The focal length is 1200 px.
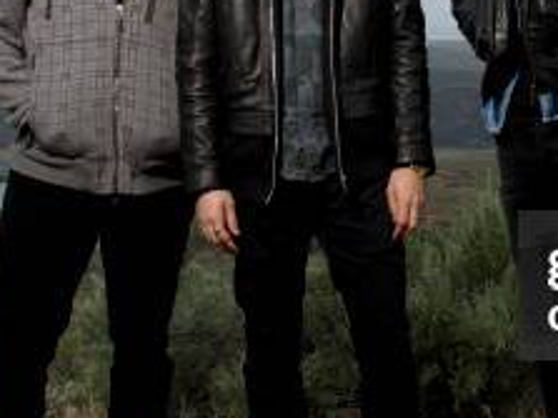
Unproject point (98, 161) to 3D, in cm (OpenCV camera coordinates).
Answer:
(-55, -15, 373)

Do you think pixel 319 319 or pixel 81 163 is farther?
pixel 319 319

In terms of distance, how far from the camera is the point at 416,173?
3.54 metres

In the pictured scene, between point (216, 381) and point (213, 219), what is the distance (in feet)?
13.9

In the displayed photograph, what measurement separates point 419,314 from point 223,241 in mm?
3784

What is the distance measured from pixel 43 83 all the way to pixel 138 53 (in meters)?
0.31

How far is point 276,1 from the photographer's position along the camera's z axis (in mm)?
3525

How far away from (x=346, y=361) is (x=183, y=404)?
1201 millimetres

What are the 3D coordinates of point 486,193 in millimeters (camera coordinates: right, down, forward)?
(1373, -98, 7874)

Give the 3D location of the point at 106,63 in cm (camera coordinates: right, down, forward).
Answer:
(-53, -45, 375)

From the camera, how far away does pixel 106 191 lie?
373cm

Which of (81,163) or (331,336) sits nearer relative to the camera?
(81,163)

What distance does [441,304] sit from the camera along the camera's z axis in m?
7.18

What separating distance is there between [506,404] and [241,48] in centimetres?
427

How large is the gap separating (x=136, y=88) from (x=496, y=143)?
1.12 m

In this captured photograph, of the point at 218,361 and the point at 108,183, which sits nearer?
the point at 108,183

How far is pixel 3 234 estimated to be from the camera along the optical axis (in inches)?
154

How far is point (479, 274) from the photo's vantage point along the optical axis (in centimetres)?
769

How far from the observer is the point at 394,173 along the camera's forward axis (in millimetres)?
3555

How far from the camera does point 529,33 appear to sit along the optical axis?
3.39 m

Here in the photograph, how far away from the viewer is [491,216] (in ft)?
25.4
